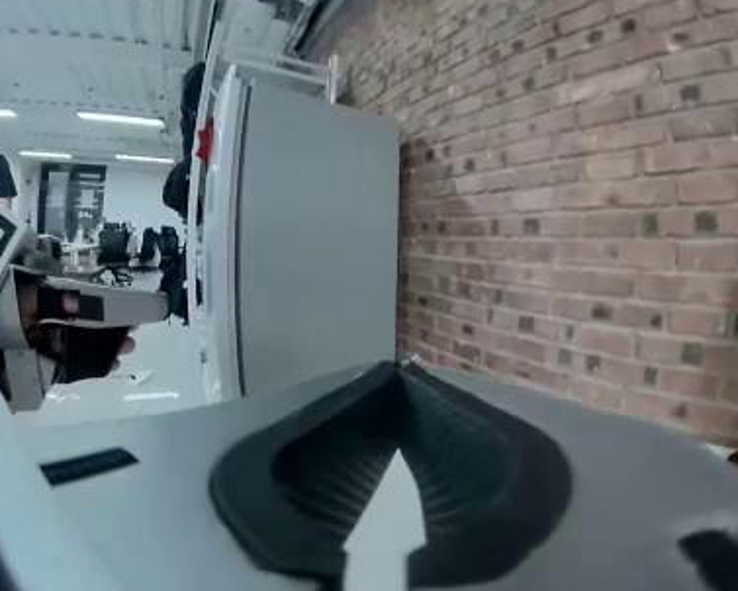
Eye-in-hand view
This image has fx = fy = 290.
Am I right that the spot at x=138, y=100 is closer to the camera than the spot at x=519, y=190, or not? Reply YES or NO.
NO
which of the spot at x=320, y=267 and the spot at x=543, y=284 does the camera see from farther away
the spot at x=320, y=267
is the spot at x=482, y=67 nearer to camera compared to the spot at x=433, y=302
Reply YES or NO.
YES
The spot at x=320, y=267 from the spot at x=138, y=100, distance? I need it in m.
about 4.553 m
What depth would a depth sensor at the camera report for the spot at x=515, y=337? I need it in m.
about 0.695 m
